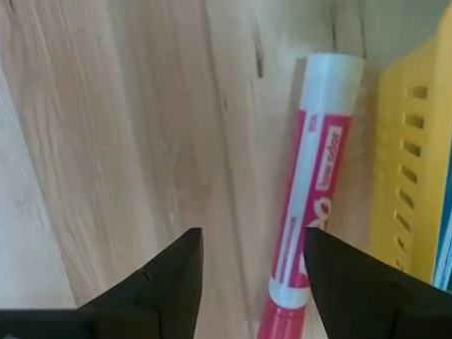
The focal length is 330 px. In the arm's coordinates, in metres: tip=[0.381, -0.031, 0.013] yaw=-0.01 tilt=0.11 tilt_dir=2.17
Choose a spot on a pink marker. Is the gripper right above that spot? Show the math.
Pink marker: pixel (334, 69)
Where the gripper would land: (252, 215)
Offset right in the picture ≈ 0.023 m
Offset up in the picture ≈ 0.054 m
Picture right, in the arm's axes = (cos(yaw), sin(yaw)) = (cos(-0.01), sin(-0.01)) = (1.000, -0.010)
Picture up, in the arm's axes = (-sin(yaw), cos(yaw)) = (0.010, 1.000)
Move = offset right × picture right + offset up × picture up = 0.023 × (1.000, -0.010) + 0.054 × (0.010, 1.000) = (0.024, 0.054) m
Target = tip + move = (0.381, -0.031) + (0.024, 0.054) = (0.405, 0.023) m
Distance to move = √(0.024² + 0.054²) = 0.059 m
Lined up (within 0.02 m)? 0.059 ≥ 0.02, so no
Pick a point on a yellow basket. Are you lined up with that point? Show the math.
Yellow basket: pixel (420, 80)
Where the gripper would land: (252, 215)
Offset right in the picture ≈ 0.038 m
Offset up in the picture ≈ 0.050 m
Picture right, in the arm's axes = (cos(yaw), sin(yaw)) = (cos(-0.01), sin(-0.01)) = (1.000, -0.010)
Picture up, in the arm's axes = (-sin(yaw), cos(yaw)) = (0.010, 1.000)
Move = offset right × picture right + offset up × picture up = 0.038 × (1.000, -0.010) + 0.050 × (0.010, 1.000) = (0.038, 0.050) m
Target = tip + move = (0.381, -0.031) + (0.038, 0.050) = (0.419, 0.019) m
Distance to move = √(0.038² + 0.050²) = 0.063 m
Lined up (within 0.02 m)? 0.063 ≥ 0.02, so no
